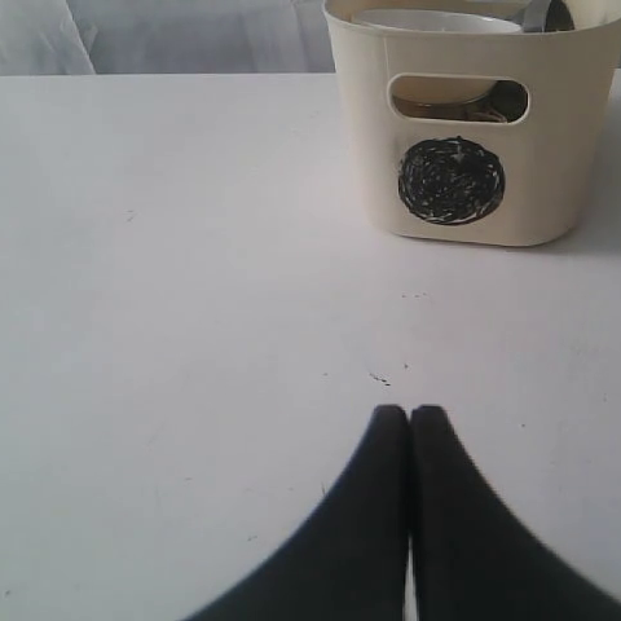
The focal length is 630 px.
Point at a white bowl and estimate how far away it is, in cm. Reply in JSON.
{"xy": [432, 91], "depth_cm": 37.7}
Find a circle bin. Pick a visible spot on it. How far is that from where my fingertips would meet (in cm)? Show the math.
Where the fingertips would meet: at (409, 451), depth ≈ 12.0 cm
Circle bin: at (501, 184), depth ≈ 38.5 cm
Ahead = object depth − fingertip depth = 38.5 − 12.0 = 26.5 cm
Right of the fingertips ≈ 5.9 cm
Down from the fingertips ≈ -9.1 cm
Straight-line distance = √(ahead² + right² + down²) = √(26.5² + 5.9² + (-9.1)²) = 28.6 cm
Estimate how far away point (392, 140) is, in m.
0.382
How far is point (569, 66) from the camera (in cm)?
33.2
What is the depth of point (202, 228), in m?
0.459
